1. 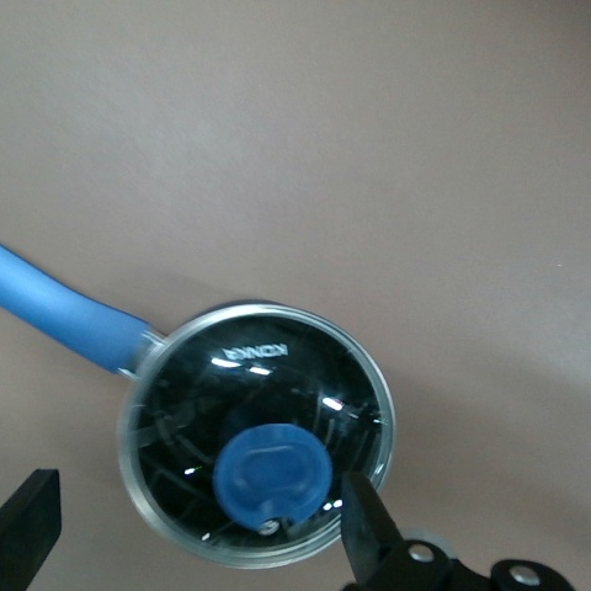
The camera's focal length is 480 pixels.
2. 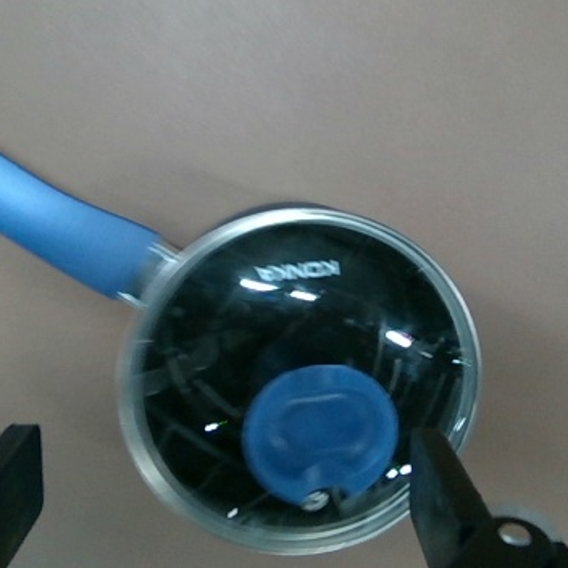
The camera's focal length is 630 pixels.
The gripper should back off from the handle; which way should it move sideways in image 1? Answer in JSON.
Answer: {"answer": "right"}
